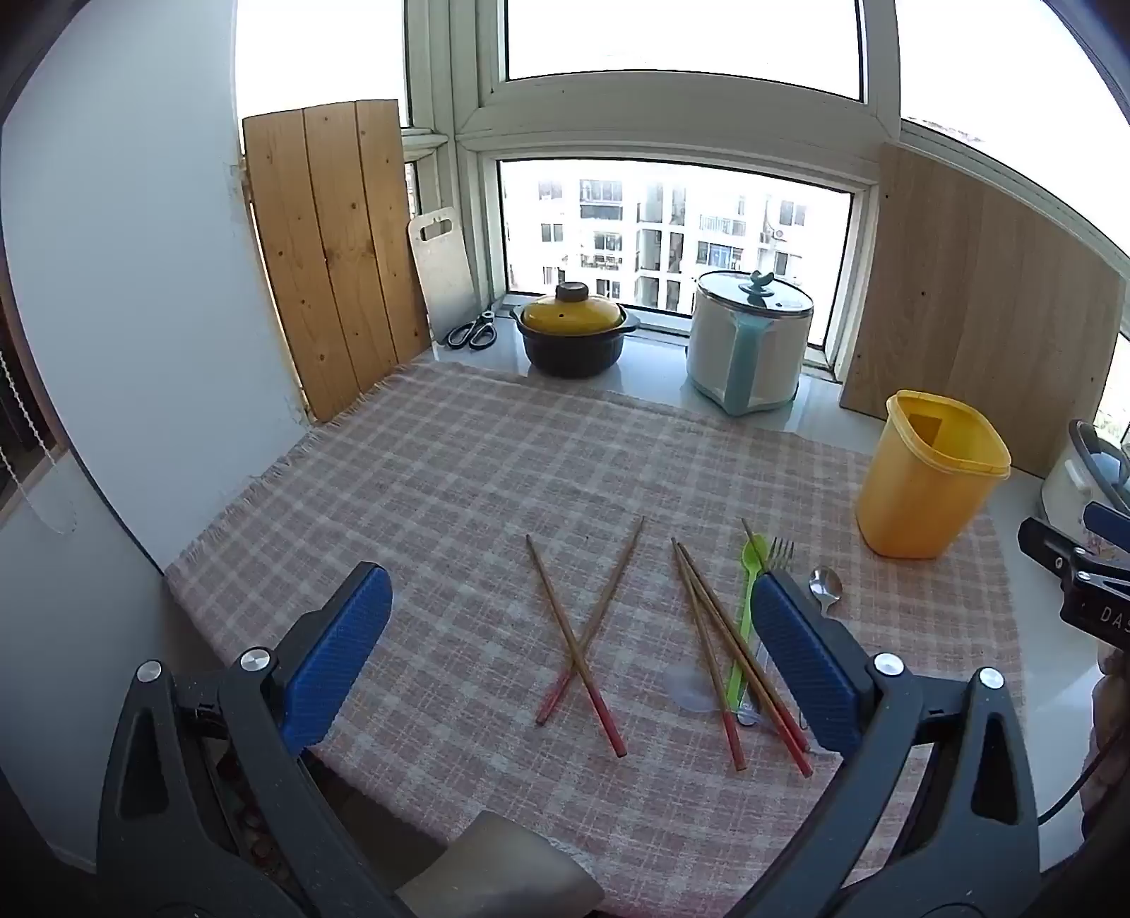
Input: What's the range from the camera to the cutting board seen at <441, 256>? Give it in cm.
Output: Approx. 70.0 centimeters
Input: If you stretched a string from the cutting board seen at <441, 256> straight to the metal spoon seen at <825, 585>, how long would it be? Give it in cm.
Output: Approx. 74.8 centimeters
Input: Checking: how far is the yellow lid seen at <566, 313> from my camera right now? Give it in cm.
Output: Approx. 59.3 centimeters
